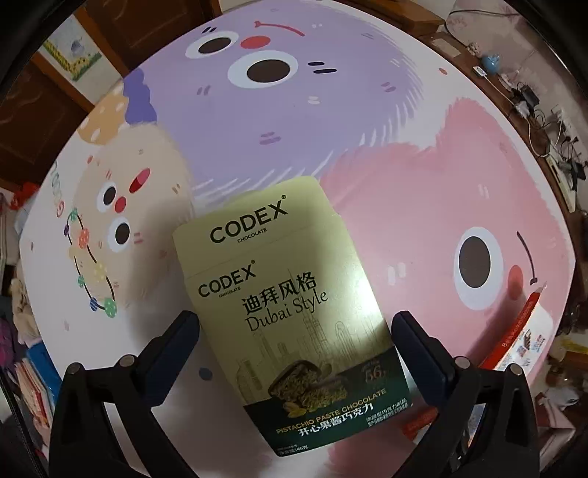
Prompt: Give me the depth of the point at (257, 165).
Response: Approximately 134 mm

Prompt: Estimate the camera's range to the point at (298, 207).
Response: Approximately 105 mm

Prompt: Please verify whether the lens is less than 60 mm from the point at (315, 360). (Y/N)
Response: N

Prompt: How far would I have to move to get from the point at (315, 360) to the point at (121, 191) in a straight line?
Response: Approximately 177 mm

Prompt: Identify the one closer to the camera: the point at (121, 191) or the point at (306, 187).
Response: The point at (306, 187)

